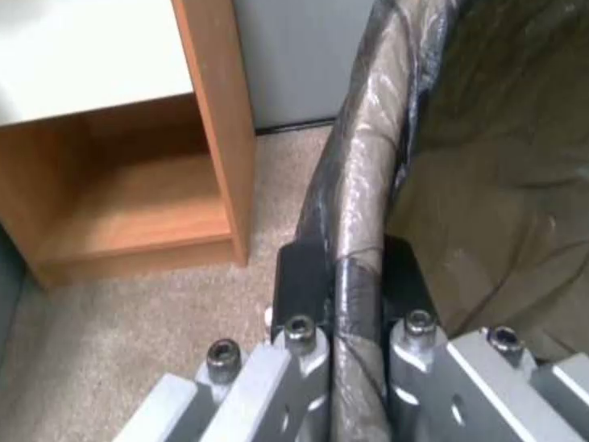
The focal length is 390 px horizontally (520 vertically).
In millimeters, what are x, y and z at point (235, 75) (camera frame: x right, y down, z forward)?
(-119, -220, 798)

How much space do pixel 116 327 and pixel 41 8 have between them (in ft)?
1.382

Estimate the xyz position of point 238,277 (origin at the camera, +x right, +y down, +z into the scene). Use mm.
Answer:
(-106, 80, 754)

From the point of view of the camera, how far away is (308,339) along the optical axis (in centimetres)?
9.6

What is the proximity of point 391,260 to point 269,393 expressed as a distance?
0.055m

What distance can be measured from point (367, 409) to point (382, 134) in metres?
0.057

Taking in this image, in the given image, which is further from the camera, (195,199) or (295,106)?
(295,106)

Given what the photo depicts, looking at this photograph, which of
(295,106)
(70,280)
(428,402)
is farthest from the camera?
(295,106)

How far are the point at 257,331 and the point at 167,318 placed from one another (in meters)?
0.175

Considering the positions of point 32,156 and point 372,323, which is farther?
point 32,156

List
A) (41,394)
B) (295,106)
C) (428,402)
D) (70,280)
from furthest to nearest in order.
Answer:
(295,106) > (70,280) > (41,394) > (428,402)

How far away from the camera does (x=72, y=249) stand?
2.479 feet

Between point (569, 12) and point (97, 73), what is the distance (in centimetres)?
54.7

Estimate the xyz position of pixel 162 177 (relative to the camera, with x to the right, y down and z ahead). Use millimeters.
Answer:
(-283, -69, 849)

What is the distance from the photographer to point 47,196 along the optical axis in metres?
0.800

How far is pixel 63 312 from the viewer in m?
0.766

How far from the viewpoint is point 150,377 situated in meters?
0.659

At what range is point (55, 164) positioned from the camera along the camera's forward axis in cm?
83.2

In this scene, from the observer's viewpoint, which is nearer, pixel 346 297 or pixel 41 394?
pixel 346 297

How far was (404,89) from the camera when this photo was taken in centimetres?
11.8

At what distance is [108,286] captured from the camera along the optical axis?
2.588 feet

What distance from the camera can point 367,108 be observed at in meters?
0.116

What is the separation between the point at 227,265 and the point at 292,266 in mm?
668
